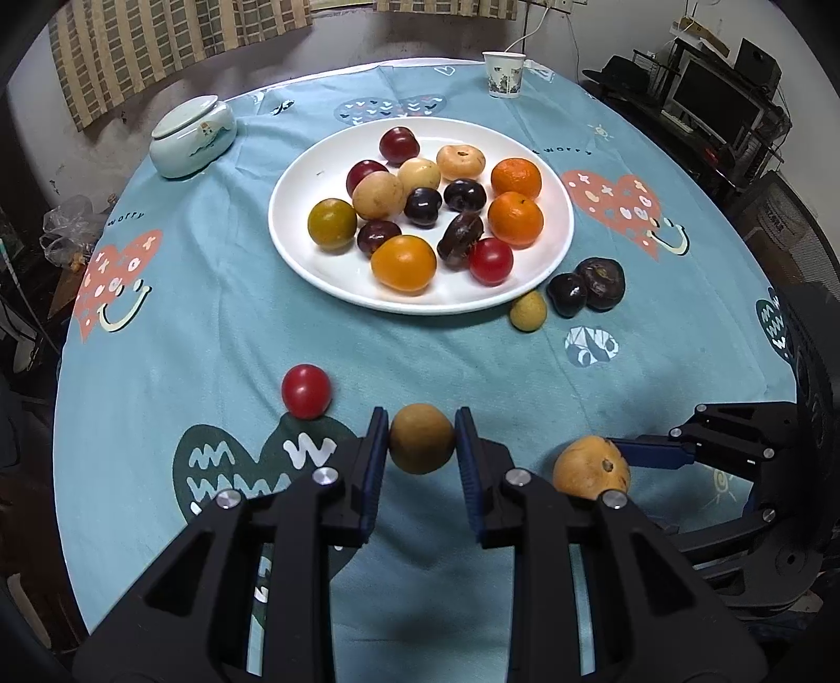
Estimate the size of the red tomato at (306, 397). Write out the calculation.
Real size ≈ 3.2 cm
Endpoints: (306, 363), (306, 420)
Apparent size = 420 − 363 = 57 px
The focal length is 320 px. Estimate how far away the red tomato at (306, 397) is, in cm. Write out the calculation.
Depth = focal length × real size / apparent size = 320 × 3.2 / 57 = 18.0 cm
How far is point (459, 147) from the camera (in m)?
0.268
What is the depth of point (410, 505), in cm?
16.0
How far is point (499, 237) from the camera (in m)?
0.238
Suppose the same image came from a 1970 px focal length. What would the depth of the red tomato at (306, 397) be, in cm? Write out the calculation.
Depth = focal length × real size / apparent size = 1970 × 3.2 / 57 = 110.6 cm
